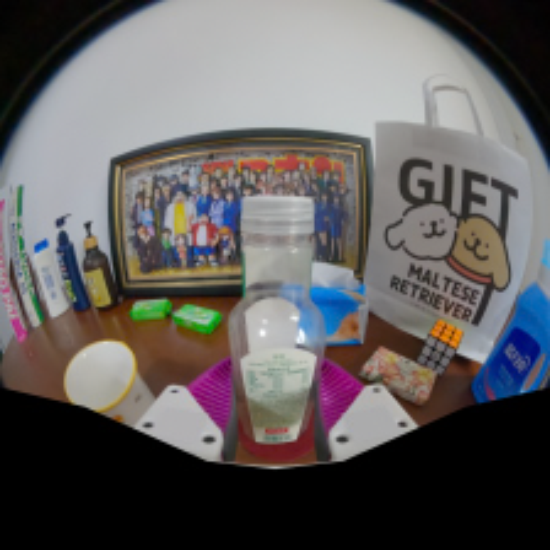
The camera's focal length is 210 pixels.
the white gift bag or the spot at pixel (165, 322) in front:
white gift bag
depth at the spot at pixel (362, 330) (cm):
29
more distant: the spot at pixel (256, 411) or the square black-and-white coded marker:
square black-and-white coded marker not found
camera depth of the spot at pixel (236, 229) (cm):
42
